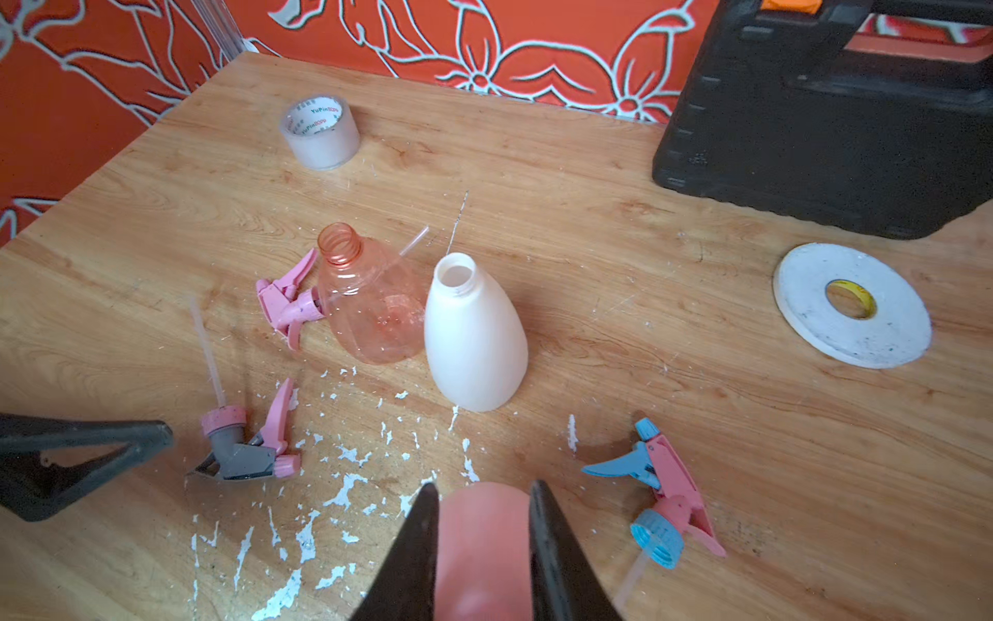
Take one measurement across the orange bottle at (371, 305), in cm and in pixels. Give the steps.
Physical span ≈ 10.6 cm
Opposite edges: (370, 363), (373, 239)
Span in the image = sqrt((373 - 370)^2 + (363 - 239)^2) = 124 px
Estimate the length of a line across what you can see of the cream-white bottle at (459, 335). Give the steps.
Physical span ≈ 6.8 cm
Opposite edges: (425, 347), (517, 316)
Span in the image = sqrt((517 - 425)^2 + (347 - 316)^2) = 97 px
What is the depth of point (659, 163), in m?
0.40
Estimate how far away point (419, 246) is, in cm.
40.5
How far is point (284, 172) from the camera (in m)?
0.48
